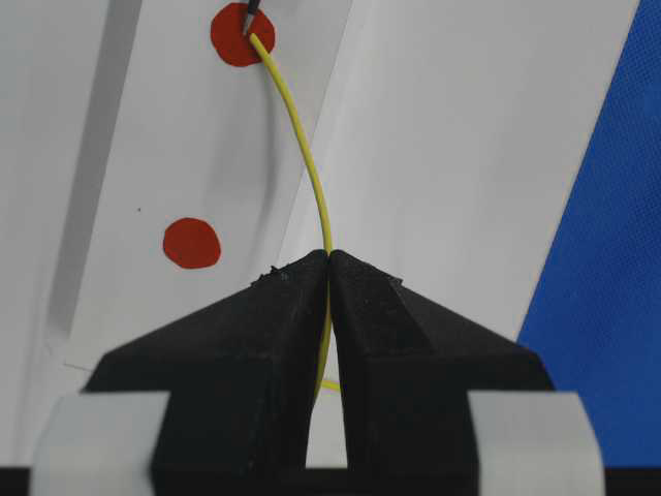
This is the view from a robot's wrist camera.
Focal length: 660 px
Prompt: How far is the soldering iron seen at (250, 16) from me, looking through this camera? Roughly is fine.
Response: About 17 cm from the camera.

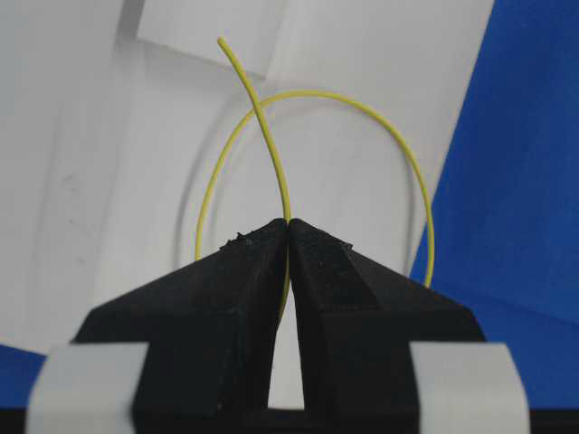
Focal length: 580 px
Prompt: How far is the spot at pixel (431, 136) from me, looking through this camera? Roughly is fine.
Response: About 26 cm from the camera.

